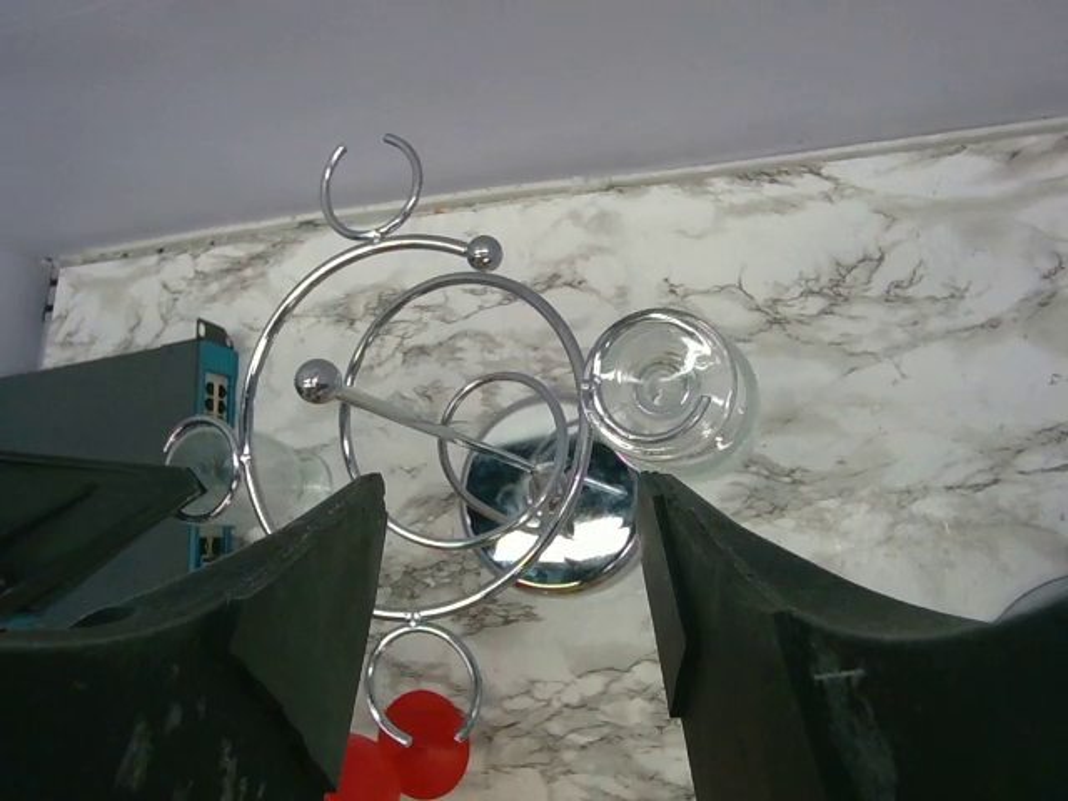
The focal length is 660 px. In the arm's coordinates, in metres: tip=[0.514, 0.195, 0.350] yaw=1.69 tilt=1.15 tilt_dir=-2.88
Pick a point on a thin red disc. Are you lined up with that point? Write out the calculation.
Thin red disc: at (431, 766)
Where the gripper would land, going straight down: (678, 546)
Gap right in the image ≈ -0.185 m
Gap up in the image ≈ -0.152 m
Image right, in the arm's axes = (cos(yaw), sin(yaw)) = (cos(1.69), sin(1.69)) = (-0.119, 0.993)
Image up, in the arm's axes = (-sin(yaw), cos(yaw)) = (-0.993, -0.119)
Move = gap right × image right + gap up × image up = -0.185 × (-0.119, 0.993) + (-0.152) × (-0.993, -0.119) = (0.173, -0.166) m
Target = tip + move = (0.514, 0.195) + (0.173, -0.166) = (0.687, 0.029) m
Length of the move = √(0.173² + (-0.166)²) = 0.240 m
Lined up (within 0.02 m)? 0.240 ≥ 0.02, so no
